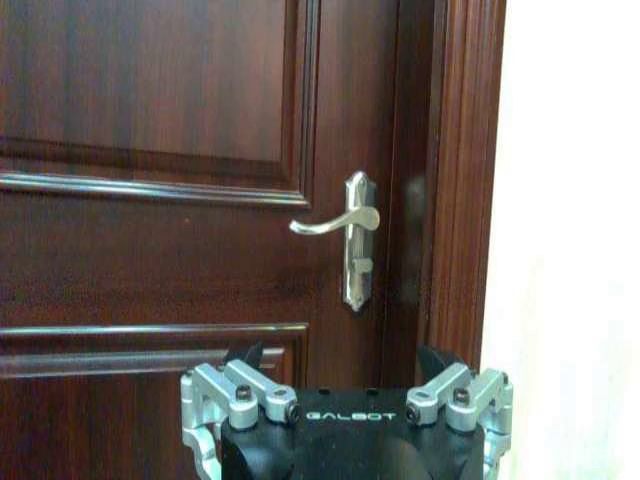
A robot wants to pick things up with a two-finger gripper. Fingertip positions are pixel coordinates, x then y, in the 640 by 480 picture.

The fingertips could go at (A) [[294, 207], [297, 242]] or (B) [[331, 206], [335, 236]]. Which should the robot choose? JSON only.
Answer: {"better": "B", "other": "off_balance"}

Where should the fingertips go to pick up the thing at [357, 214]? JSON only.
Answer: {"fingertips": [[331, 205], [332, 239]]}

